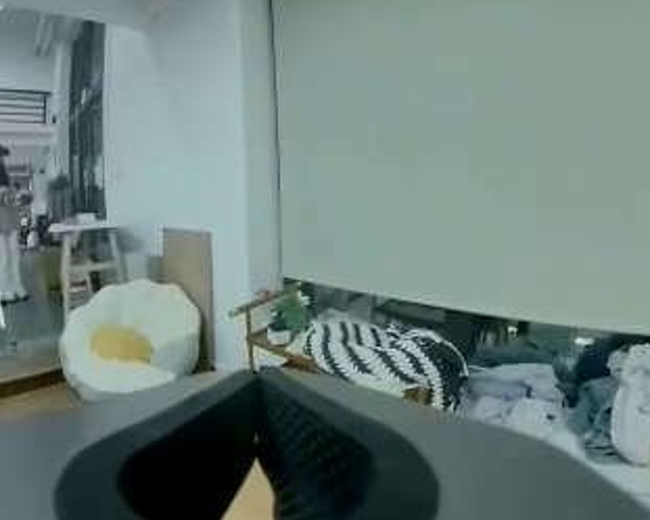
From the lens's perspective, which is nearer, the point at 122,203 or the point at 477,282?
the point at 477,282

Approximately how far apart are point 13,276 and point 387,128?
325.0 cm

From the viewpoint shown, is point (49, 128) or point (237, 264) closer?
point (237, 264)

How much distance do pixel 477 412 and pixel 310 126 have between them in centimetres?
142.4

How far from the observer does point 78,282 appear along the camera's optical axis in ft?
6.343

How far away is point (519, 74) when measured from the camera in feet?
3.092

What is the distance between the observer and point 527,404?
41.09 inches

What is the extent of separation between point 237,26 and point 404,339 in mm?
1652

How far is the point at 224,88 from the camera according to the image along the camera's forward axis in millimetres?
1480

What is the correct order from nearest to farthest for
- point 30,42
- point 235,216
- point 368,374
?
point 368,374 < point 235,216 < point 30,42

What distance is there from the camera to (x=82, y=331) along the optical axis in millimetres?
1584

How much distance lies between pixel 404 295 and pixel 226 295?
968 mm

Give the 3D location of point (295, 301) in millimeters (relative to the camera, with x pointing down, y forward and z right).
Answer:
(162, 1221, -110)

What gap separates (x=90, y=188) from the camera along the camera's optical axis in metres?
2.969

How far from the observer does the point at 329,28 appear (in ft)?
4.249

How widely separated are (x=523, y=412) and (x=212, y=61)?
2.176 m

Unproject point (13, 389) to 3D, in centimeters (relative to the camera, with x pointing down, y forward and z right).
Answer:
(82.1, 126.0, -173.5)

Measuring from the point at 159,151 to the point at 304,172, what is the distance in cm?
119.4

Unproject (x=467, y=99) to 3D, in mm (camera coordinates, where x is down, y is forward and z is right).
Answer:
(-574, 1062, 542)

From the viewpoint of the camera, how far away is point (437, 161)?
1.177 meters

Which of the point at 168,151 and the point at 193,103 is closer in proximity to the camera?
the point at 193,103

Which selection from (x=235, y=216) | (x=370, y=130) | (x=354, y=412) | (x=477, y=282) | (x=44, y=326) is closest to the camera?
(x=354, y=412)

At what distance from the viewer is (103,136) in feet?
8.611
